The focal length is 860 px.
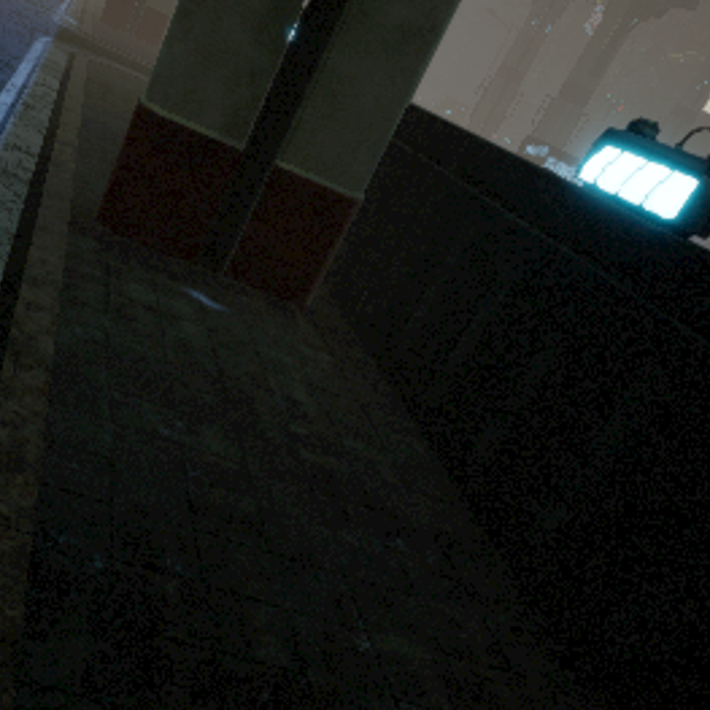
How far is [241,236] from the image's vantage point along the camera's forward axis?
822 centimetres

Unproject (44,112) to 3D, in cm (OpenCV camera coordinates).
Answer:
(-428, -331, 1169)

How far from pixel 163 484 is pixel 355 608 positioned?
1118 millimetres

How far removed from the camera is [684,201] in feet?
18.5

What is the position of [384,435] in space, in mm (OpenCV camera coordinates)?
(175, 614, 6461)

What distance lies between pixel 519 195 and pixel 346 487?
3.03 metres

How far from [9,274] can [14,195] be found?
202cm

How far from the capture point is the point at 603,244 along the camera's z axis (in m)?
6.12

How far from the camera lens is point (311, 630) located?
374cm

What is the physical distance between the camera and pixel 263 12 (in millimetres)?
7486

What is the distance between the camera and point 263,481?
4812 millimetres

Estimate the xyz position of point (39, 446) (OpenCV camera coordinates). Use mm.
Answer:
(-1509, 434, 3907)

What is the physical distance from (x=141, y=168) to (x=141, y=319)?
6.65 ft

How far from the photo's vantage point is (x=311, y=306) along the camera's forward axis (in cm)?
885

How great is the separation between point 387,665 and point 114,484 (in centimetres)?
151

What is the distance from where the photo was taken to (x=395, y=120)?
8.24m

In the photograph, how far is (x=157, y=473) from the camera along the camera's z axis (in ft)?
14.1

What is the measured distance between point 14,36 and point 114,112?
4719mm
